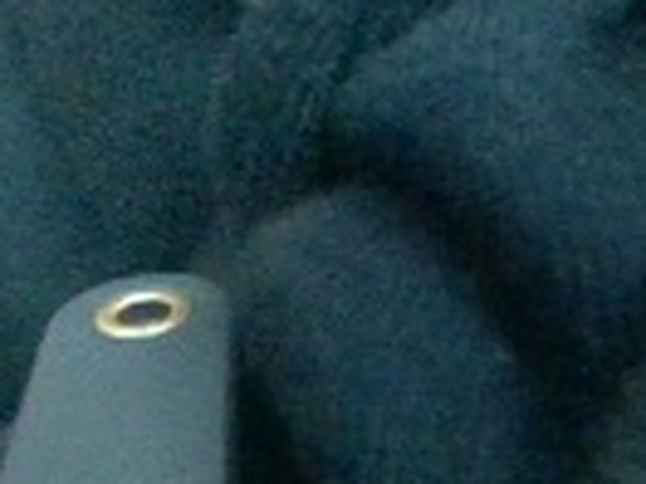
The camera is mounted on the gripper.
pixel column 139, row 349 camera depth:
0.084 meters
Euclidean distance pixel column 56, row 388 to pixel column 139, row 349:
0.007 meters
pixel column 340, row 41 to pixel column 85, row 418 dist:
0.032 meters
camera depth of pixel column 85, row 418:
0.076 meters
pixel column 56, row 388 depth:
0.080 meters
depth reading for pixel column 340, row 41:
0.078 meters
